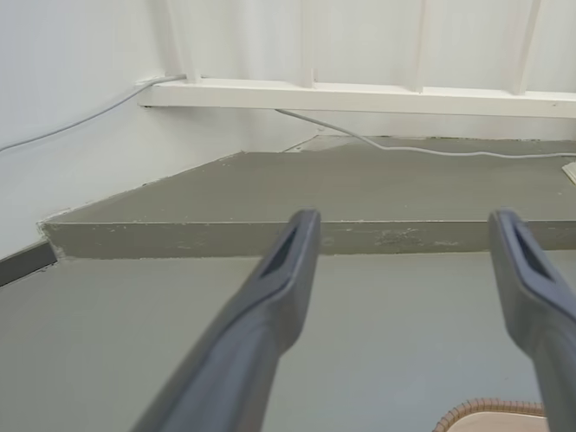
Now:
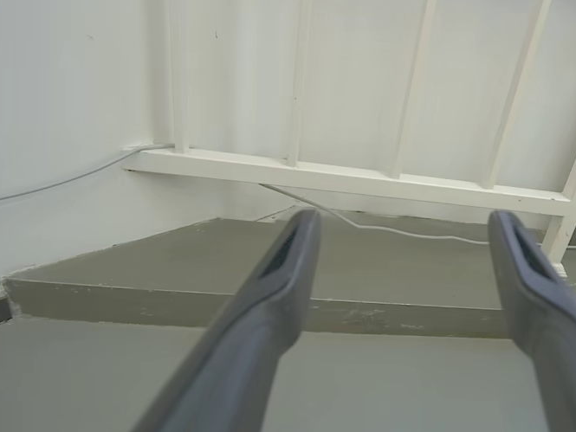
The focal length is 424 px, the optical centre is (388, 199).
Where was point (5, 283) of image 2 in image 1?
[44, 228]
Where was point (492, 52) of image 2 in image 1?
out of view
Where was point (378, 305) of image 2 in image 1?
[410, 224]
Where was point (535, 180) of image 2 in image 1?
[571, 81]
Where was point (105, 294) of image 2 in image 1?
[140, 231]
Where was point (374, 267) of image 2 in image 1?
[404, 187]
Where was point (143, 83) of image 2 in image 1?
[145, 10]
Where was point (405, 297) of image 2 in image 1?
[438, 214]
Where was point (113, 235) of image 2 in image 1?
[141, 175]
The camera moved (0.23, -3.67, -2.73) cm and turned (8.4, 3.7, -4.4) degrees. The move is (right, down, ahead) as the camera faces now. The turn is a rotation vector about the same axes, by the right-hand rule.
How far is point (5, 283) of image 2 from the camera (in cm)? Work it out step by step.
Same point in image 1: (44, 228)
Lens distortion: too large to triangulate
Depth ≈ 64.7 cm
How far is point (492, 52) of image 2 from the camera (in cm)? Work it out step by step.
Same point in image 1: out of view, so can't triangulate
Depth ≈ 82.6 cm
